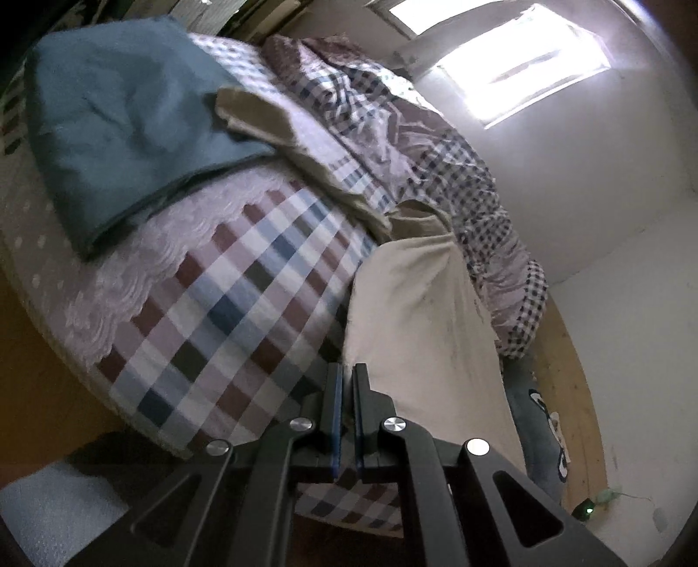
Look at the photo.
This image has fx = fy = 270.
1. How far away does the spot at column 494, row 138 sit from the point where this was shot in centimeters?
107.5 cm.
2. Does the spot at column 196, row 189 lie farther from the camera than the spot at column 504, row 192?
No.
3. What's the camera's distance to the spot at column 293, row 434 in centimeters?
7.3 cm.
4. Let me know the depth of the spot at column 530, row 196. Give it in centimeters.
119.7 cm.
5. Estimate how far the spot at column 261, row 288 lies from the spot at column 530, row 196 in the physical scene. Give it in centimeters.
162.9 cm.
